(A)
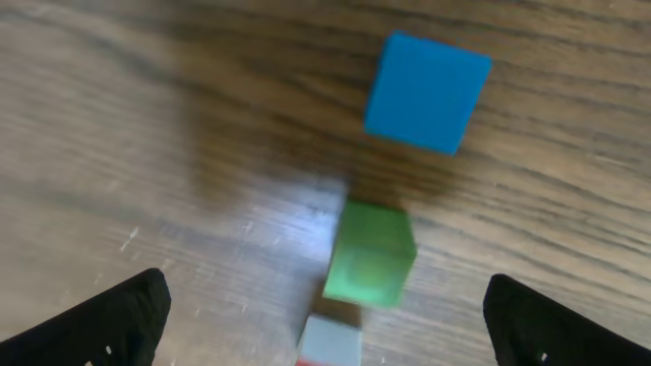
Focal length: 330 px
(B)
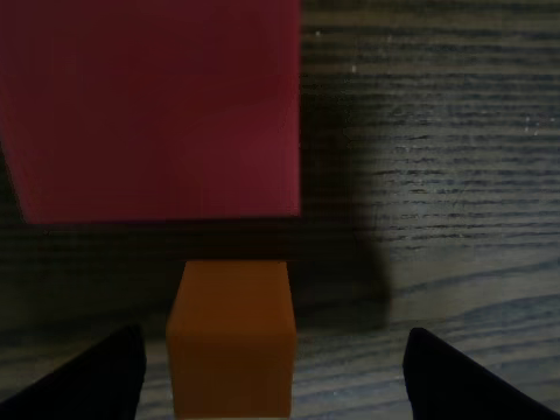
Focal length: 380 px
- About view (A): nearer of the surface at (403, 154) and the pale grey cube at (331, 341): The surface at (403, 154).
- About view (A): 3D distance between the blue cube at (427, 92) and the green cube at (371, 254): 2.0 inches.
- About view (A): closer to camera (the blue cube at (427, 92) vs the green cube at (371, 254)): The blue cube.
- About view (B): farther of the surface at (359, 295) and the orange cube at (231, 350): The surface at (359, 295).
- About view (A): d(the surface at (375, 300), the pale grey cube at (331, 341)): 1.8 inches.
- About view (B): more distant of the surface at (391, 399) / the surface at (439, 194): The surface at (391, 399).
